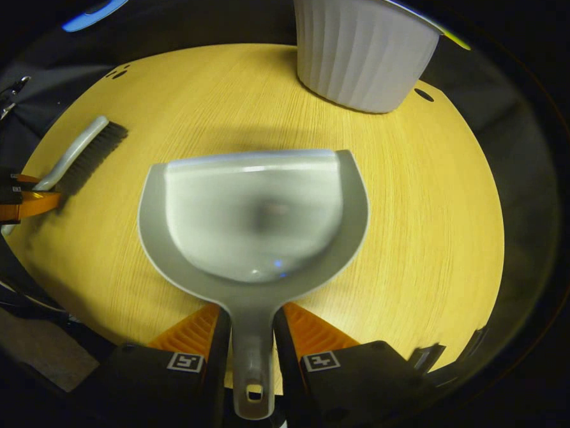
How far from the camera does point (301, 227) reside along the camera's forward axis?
174mm

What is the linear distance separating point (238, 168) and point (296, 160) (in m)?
0.053

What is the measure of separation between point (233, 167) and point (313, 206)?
8.0cm

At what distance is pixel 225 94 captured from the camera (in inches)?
9.47

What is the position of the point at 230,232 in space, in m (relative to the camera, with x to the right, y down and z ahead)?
(-0.047, 0.018, 0.169)

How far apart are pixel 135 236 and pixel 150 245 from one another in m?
0.061

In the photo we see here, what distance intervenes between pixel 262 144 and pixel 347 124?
0.119 m

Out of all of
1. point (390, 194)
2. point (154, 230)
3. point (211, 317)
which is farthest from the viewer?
point (390, 194)

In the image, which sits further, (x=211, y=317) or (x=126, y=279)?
(x=126, y=279)

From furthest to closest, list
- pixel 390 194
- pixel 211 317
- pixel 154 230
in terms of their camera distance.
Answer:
pixel 390 194, pixel 154 230, pixel 211 317

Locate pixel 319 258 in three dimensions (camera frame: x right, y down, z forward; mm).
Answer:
(30, 42, 166)

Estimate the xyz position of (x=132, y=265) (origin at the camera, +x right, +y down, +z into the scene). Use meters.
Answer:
(-0.154, 0.061, 0.161)

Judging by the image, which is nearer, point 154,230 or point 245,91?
point 154,230

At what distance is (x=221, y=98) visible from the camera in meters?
0.237

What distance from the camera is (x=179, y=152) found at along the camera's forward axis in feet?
0.669

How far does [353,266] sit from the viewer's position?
0.181 m

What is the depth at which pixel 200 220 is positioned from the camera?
168 millimetres

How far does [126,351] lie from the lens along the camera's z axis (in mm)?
50

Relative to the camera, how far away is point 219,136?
214 millimetres

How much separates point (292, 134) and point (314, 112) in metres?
0.058

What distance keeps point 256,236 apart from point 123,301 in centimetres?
16.7

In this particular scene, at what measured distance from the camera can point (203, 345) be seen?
7.8 cm
